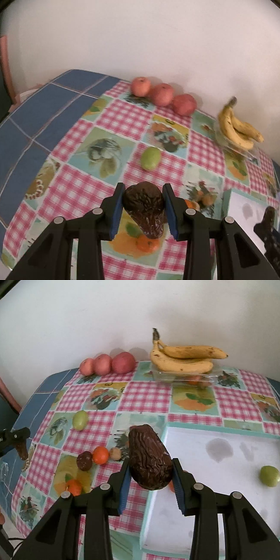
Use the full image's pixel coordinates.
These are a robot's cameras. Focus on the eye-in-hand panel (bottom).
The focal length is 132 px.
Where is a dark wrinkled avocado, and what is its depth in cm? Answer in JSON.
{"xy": [148, 459], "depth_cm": 9.6}
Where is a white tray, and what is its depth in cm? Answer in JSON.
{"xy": [226, 484], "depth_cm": 18.9}
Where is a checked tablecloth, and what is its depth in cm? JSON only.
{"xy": [146, 398], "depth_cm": 31.8}
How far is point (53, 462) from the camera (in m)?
0.256
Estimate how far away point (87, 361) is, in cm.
40.2
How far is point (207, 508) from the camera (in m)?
0.055
